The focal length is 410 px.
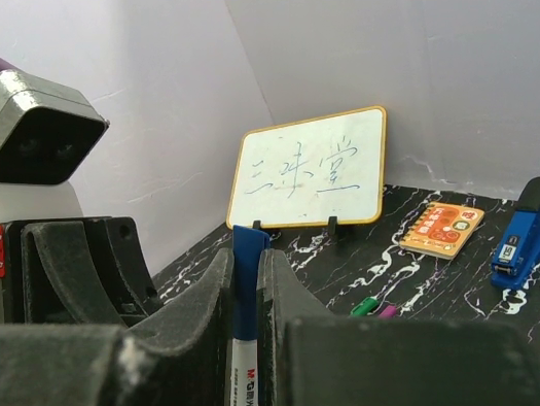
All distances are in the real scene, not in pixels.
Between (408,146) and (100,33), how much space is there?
1.846 ft

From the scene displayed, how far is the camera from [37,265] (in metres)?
0.155

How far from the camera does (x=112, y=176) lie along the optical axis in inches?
29.12

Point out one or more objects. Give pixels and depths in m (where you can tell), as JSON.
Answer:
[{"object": "green cap", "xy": [363, 307], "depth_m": 0.493}, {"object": "purple cap", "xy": [387, 311]}]

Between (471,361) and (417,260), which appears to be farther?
(417,260)

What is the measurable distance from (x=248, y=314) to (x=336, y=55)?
0.645 m

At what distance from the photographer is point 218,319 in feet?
0.271

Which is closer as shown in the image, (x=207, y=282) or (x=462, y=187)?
(x=207, y=282)

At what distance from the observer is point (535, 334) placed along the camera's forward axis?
390 millimetres

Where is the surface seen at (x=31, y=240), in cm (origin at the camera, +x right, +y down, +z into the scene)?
(-9.1, 1.4, 15.3)

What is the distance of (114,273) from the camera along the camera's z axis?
18.2cm

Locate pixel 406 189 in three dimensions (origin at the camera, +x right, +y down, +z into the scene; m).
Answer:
(0.238, -0.024, 0.702)

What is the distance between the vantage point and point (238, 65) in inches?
33.90

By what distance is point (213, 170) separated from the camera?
33.92 inches

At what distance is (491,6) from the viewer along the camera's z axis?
0.490 meters

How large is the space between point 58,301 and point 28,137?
0.065 metres

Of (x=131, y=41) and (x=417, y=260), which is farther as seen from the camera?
(x=131, y=41)
